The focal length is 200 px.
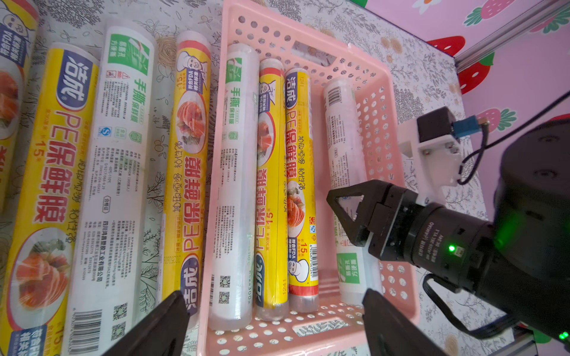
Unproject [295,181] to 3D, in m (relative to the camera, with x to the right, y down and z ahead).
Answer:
(0.022, -0.004, 0.254)

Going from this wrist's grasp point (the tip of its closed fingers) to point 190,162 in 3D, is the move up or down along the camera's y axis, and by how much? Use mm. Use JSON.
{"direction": "up", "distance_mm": 72}

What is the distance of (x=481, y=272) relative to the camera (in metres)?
0.144

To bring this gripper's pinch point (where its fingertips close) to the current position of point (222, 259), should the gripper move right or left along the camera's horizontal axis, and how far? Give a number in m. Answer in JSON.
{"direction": "left", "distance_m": 0.055}

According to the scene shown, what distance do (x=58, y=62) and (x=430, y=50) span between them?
2.392 ft

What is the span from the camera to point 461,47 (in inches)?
22.66

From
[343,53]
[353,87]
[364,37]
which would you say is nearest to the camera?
[343,53]

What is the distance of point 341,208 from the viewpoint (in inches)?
9.54

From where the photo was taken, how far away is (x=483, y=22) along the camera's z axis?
0.511m

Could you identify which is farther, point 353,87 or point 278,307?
point 353,87

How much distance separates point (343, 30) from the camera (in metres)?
0.401

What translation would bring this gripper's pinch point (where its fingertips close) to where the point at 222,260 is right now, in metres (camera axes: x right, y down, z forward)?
(-0.055, 0.020, 0.100)

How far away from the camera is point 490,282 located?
140 millimetres

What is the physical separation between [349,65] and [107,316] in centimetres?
38.1

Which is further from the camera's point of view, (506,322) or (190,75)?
(190,75)

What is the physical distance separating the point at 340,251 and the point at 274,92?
209 millimetres

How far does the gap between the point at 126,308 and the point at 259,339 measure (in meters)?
0.117

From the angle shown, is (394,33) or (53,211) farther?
(394,33)

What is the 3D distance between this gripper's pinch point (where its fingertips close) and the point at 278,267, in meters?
0.132

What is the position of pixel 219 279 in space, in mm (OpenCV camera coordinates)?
(-56, 86, 191)

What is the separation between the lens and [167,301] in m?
0.084

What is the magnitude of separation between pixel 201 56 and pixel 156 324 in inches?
9.86

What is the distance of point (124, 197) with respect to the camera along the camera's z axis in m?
0.174

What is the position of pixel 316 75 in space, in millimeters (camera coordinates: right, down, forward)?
(58, -156, 303)

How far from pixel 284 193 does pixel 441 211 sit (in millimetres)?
154

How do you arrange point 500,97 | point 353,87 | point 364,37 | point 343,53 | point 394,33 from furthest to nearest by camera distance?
point 500,97 > point 394,33 > point 364,37 > point 353,87 > point 343,53

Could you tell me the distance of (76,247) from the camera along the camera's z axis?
0.529 ft
